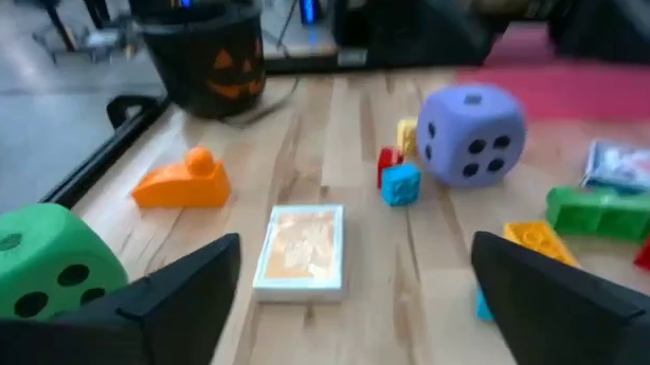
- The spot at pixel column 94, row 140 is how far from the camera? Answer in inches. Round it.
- Maybe 87 inches.
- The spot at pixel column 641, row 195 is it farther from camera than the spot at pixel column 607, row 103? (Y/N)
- N
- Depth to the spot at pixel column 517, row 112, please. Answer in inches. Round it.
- I'd say 12 inches.
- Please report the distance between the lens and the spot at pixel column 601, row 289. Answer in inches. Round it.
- I'd estimate 3 inches.
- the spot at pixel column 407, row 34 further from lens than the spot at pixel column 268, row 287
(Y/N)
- N
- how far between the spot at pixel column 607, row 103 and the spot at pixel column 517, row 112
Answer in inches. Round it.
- It comes to 8 inches.
